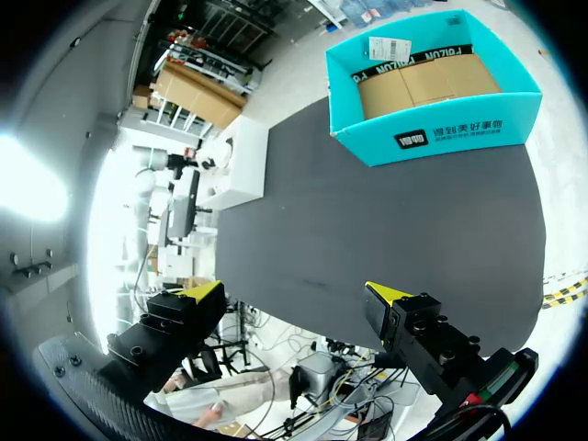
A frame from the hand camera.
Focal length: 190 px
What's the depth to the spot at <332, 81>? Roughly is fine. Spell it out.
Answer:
Thirty-four centimetres.
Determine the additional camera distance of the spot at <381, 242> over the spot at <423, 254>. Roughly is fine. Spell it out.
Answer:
Seven centimetres.
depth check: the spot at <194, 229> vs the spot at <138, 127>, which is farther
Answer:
The spot at <138, 127>.
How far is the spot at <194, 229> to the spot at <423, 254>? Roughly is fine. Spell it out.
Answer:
One hundred seventy-nine centimetres.
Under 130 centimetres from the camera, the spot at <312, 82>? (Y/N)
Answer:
N.
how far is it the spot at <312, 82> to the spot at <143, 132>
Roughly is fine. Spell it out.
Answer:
Four hundred fifty-five centimetres.
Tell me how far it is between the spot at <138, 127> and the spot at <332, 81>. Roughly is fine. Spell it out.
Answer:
Five hundred fifty-three centimetres.
